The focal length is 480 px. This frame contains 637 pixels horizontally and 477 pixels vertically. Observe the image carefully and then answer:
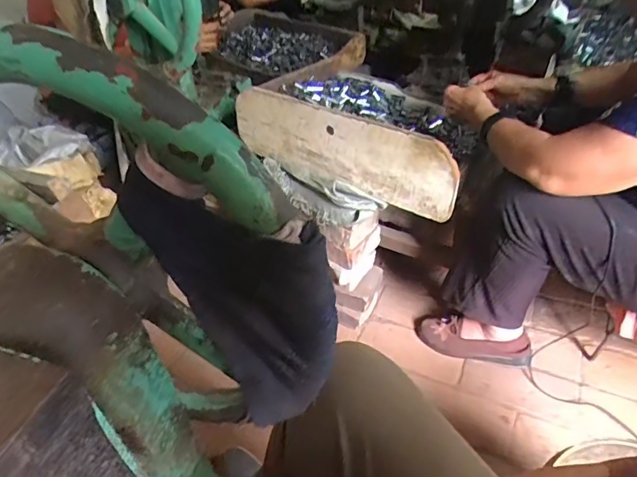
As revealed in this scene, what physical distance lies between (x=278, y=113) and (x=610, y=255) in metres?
0.617

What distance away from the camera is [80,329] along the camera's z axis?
27.5 centimetres

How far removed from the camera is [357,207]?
875mm

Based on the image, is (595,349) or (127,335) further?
(595,349)

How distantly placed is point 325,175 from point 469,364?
52.5 cm

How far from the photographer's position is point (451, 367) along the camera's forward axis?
3.450 feet

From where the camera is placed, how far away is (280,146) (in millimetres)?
961

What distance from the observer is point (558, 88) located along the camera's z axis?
3.328ft

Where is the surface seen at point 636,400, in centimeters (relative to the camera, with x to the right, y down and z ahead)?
(65.4, 33.3, 98.2)

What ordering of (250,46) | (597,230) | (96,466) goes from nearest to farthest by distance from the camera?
1. (96,466)
2. (597,230)
3. (250,46)

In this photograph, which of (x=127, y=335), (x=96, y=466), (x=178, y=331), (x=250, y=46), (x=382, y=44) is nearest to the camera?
(x=96, y=466)

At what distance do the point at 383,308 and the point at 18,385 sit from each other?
1.044 meters

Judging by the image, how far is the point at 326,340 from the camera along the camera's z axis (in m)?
0.308

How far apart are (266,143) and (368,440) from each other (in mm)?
641

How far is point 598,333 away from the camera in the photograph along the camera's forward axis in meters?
1.063

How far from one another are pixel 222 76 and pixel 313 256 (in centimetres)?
85.1

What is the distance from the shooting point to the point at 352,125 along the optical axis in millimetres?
822

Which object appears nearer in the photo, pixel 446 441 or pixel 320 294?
pixel 320 294

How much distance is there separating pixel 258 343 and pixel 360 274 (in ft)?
2.598

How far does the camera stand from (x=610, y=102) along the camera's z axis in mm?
1157

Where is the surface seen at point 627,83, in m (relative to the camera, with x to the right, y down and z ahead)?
(0.717, -0.360, 1.108)

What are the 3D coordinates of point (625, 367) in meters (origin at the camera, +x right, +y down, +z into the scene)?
(0.669, 0.281, 1.040)

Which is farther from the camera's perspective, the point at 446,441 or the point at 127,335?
the point at 446,441
